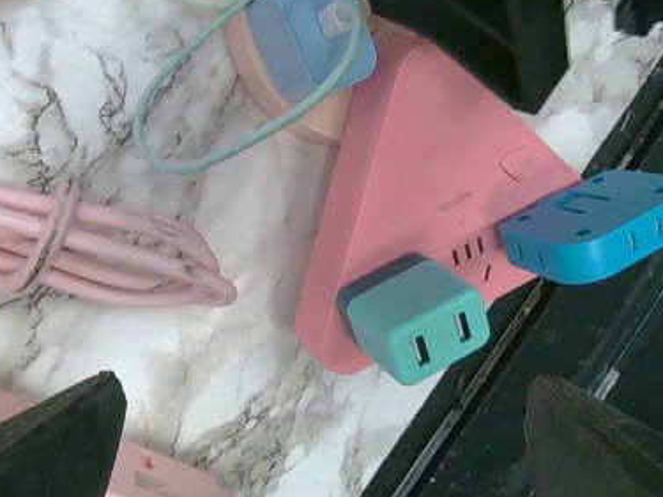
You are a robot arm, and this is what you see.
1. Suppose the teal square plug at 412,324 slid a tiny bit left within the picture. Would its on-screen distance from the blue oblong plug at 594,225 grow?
Yes
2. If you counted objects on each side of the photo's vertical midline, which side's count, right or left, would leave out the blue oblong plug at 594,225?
Left
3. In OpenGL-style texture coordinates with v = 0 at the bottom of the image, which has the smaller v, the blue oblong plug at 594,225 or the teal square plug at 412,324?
The teal square plug
